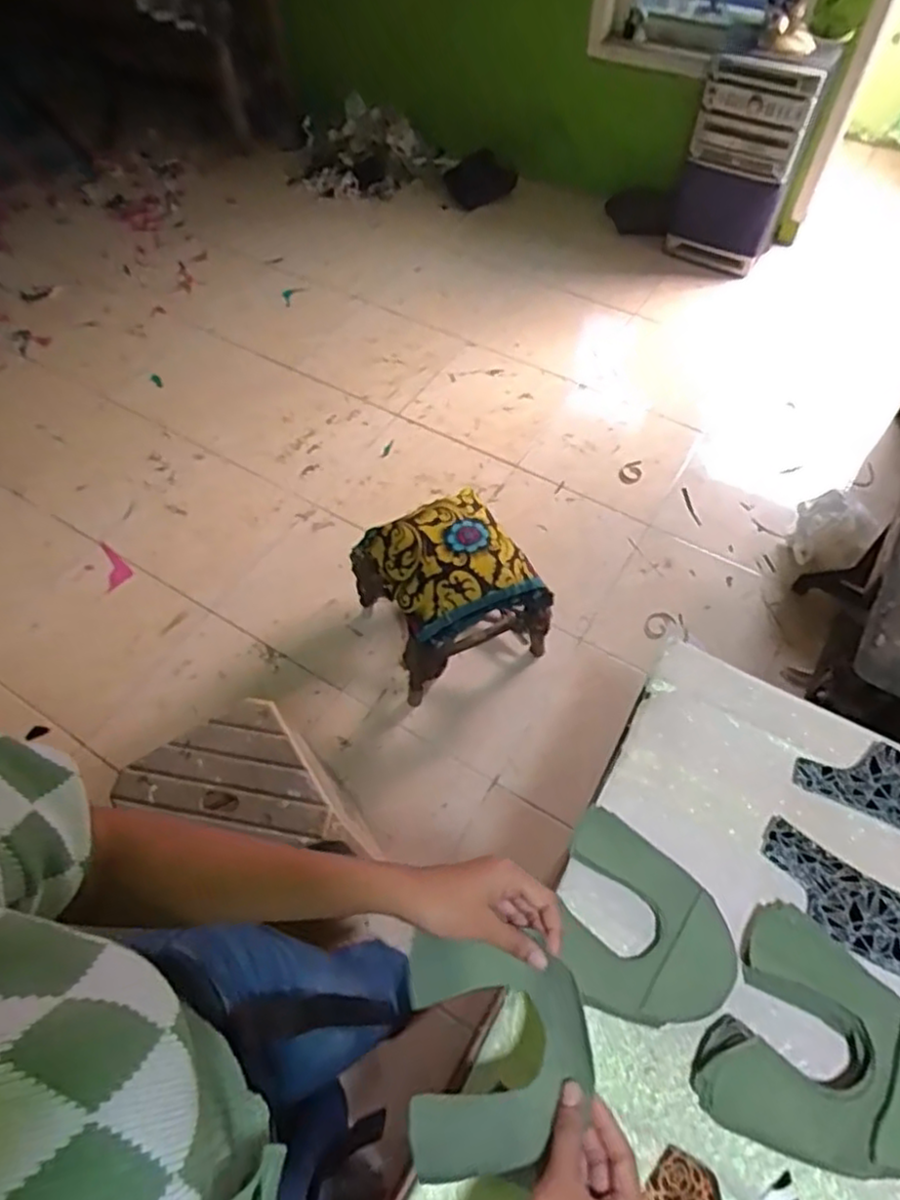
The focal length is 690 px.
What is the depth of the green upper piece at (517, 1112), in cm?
47.7
